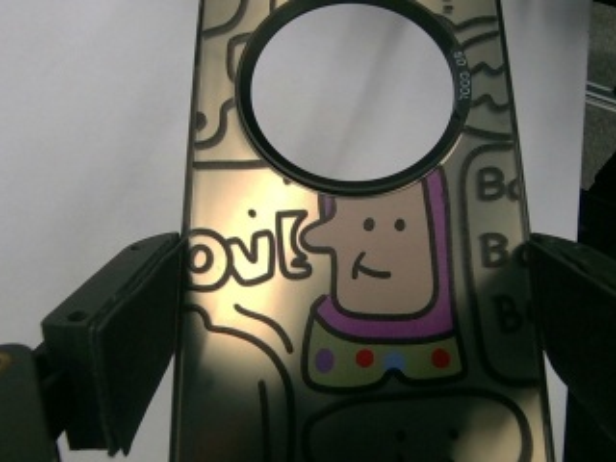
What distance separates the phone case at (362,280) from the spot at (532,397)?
My estimate is 3.9 centimeters.
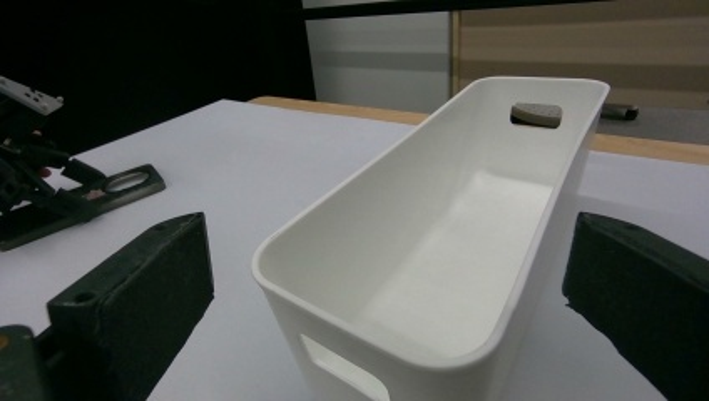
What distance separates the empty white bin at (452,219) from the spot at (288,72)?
My estimate is 146.6 centimeters.
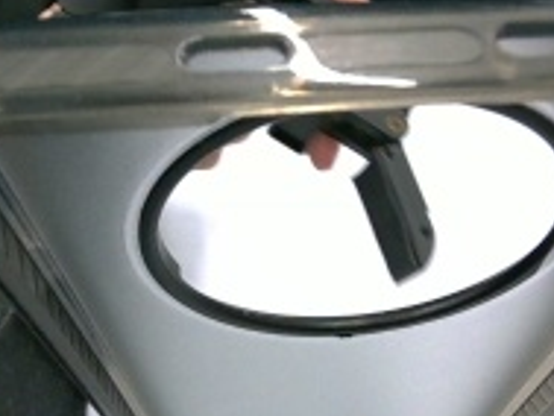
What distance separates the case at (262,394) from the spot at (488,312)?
My estimate is 3.6 centimeters.
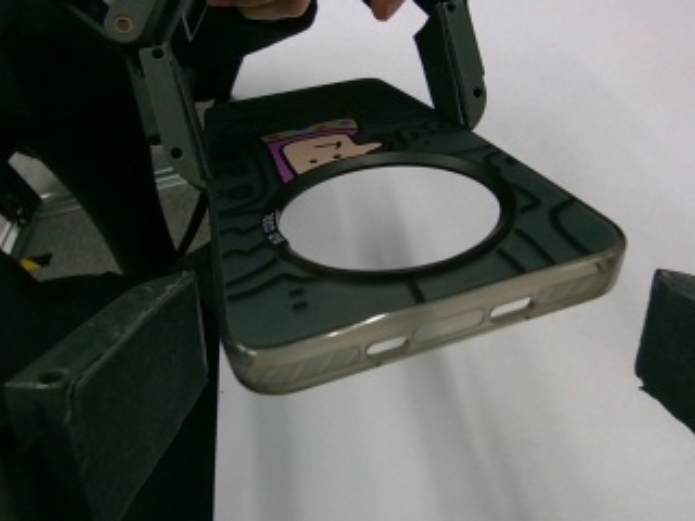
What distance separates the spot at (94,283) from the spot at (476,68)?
My estimate is 33.2 centimeters.
